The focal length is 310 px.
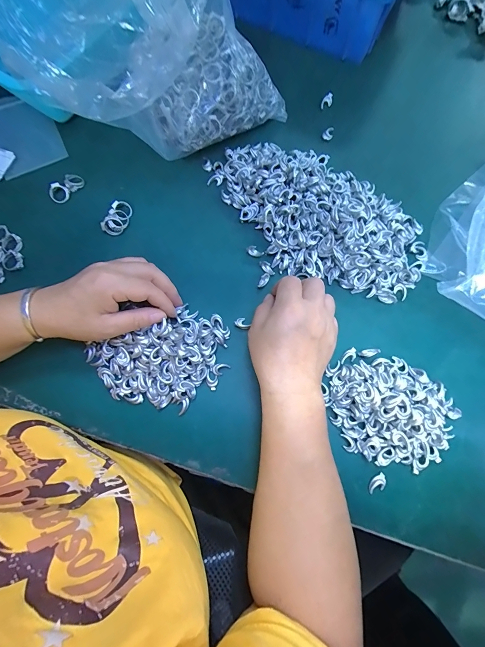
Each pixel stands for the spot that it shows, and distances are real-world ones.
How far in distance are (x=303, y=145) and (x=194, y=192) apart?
0.151 m

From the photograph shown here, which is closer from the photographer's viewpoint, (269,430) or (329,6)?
(269,430)

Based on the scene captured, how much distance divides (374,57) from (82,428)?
596 millimetres

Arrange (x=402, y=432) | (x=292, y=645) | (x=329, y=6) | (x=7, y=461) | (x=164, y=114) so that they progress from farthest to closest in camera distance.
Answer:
(x=329, y=6) → (x=164, y=114) → (x=402, y=432) → (x=7, y=461) → (x=292, y=645)

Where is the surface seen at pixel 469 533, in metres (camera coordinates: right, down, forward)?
(0.208, 0.192, 0.280)

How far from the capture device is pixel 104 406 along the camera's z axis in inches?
12.44

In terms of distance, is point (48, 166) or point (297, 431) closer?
point (297, 431)

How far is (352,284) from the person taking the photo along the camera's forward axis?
33.8 centimetres

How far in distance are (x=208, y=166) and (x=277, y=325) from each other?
244 millimetres

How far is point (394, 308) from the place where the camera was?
0.339m

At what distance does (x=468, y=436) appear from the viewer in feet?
0.992

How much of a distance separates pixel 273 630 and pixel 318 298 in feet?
0.814

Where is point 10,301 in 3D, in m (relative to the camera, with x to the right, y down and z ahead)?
(-0.215, -0.020, 0.283)

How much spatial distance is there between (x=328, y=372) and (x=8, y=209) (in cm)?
44.9

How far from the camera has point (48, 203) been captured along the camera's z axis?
393mm

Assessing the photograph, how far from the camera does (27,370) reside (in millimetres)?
327

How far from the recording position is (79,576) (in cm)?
17.7

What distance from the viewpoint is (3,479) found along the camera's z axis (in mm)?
203

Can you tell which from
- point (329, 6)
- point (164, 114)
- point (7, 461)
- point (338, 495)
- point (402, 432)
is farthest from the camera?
point (329, 6)

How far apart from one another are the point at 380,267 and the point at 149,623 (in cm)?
34.1

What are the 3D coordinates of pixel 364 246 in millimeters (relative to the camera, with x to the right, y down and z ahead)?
(134, -85, 336)

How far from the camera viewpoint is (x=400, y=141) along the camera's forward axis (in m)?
0.393

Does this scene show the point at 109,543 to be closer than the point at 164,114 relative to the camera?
Yes
